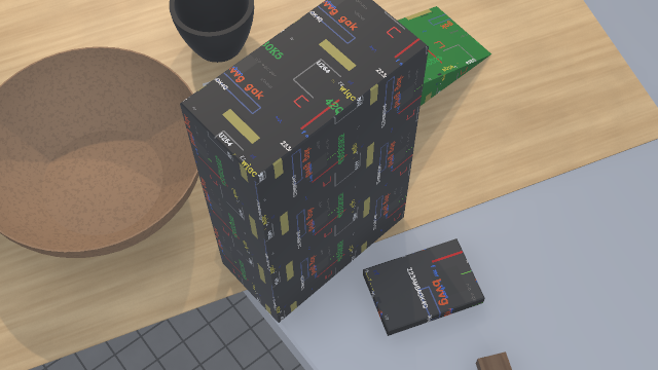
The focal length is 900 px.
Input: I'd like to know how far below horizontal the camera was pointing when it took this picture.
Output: about 61°
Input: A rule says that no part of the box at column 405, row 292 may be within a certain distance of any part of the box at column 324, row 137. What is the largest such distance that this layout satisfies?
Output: about 0.5 inches
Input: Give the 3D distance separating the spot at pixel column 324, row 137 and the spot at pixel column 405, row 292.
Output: about 7.0 inches
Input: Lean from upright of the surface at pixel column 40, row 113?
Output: about 41°
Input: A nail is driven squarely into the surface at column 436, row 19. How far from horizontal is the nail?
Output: about 69°
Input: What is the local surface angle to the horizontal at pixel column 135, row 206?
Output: about 0°
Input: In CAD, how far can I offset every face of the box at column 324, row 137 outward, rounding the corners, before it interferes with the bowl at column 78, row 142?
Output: about 1.1 inches
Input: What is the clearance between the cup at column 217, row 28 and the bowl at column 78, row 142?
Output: about 1.4 inches
